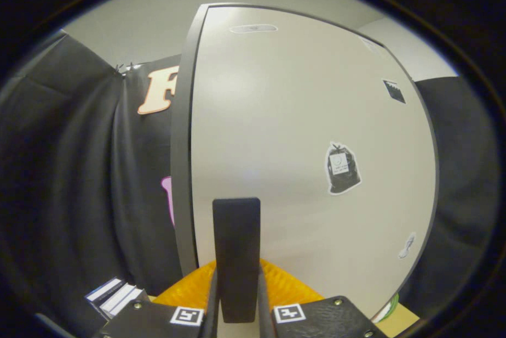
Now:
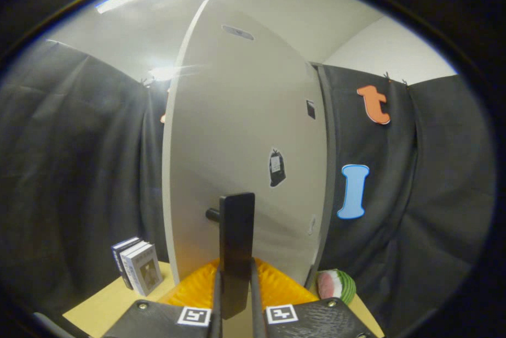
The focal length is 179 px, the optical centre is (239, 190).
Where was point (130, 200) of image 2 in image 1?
[101, 213]
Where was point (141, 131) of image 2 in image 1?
[112, 125]
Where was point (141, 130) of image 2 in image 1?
[112, 124]
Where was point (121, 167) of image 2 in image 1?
[88, 170]
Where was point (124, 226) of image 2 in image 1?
[98, 246]
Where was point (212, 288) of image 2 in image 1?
on the gripper
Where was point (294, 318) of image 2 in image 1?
on the gripper
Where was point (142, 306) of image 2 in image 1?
on the gripper
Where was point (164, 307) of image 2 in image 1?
on the gripper
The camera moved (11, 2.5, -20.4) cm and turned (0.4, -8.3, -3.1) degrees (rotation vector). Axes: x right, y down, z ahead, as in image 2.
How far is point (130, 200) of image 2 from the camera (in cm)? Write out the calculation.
In image 1: (101, 213)
Lens distortion: too large to triangulate
Depth: about 94.4 cm
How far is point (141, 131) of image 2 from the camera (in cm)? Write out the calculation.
In image 1: (112, 125)
Lens distortion: too large to triangulate
Depth: about 96.1 cm
